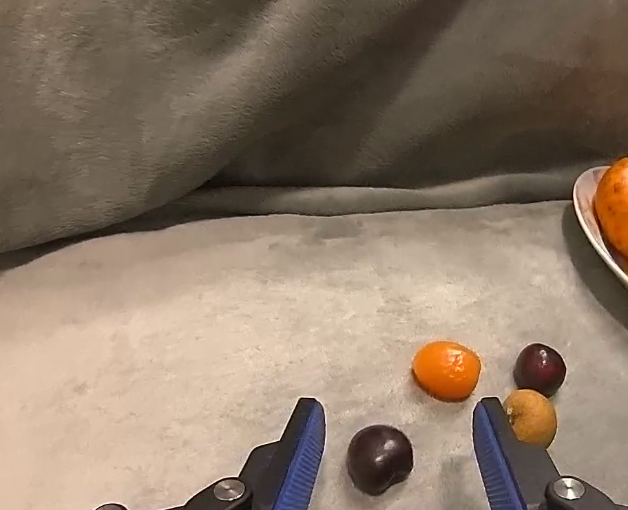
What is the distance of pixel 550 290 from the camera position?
21.0 cm

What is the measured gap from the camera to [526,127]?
0.803 feet

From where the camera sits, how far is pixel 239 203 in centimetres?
25.5

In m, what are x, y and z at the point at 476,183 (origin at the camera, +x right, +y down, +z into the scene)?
(0.111, -0.052, 0.275)

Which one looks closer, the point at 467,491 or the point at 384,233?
the point at 467,491

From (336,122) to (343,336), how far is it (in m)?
0.126

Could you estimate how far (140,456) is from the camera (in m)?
0.146

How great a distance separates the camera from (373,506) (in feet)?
0.432

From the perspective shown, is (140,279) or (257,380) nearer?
(257,380)

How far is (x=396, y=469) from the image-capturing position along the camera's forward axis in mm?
130

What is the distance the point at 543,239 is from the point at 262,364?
7.46 inches

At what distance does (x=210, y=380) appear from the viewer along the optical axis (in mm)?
172

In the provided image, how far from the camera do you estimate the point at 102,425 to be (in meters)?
0.155

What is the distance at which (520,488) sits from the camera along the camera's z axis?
6.7 centimetres

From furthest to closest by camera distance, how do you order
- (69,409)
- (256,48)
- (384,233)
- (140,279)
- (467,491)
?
1. (384,233)
2. (140,279)
3. (256,48)
4. (69,409)
5. (467,491)

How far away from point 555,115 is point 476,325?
0.158 meters

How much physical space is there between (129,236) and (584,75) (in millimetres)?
299

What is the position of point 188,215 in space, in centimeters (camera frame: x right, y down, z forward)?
(-7.8, -2.5, 25.3)

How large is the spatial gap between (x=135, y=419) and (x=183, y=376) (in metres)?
0.029

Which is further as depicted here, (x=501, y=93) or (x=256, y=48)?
(x=501, y=93)

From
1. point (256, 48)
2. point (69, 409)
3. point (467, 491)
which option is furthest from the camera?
point (256, 48)

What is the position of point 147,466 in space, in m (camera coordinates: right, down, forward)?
(-0.070, 0.079, 0.143)

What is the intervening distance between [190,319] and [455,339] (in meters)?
0.126
